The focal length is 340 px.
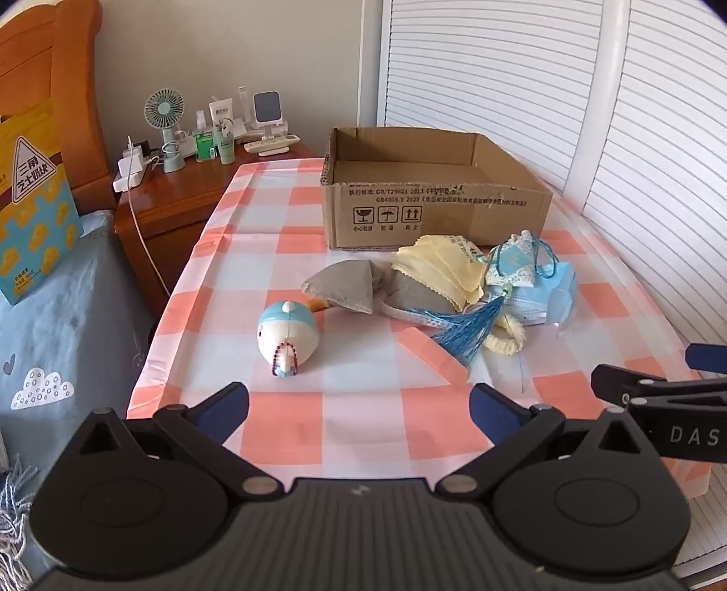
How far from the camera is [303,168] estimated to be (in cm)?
51.7

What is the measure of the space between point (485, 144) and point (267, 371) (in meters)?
0.47

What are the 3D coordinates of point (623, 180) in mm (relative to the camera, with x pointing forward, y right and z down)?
(389, 416, -196)

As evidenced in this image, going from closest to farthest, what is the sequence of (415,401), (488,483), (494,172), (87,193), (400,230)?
(488,483)
(415,401)
(400,230)
(494,172)
(87,193)

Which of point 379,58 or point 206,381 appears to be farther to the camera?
point 379,58

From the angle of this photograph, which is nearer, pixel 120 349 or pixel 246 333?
pixel 246 333

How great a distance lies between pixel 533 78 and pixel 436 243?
496mm

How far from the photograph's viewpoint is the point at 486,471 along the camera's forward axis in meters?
0.06

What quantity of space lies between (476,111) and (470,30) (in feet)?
0.68

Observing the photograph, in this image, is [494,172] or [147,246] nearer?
[494,172]

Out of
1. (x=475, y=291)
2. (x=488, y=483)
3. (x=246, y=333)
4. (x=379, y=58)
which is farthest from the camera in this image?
(x=379, y=58)

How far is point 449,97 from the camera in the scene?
71.7cm

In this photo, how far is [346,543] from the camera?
0.04 meters

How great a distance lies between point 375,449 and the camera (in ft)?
0.66

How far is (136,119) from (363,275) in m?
0.90

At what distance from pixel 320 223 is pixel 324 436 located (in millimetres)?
260

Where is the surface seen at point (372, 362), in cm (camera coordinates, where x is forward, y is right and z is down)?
(25.4, 0.9, 4.4)

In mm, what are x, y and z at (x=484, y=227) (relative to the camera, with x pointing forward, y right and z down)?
(341, 133, -82)

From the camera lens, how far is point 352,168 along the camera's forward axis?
1.609 feet

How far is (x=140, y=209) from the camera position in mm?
548

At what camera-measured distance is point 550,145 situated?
528 mm

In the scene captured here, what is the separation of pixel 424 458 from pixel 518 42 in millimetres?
732

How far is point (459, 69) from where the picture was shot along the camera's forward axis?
25.51 inches
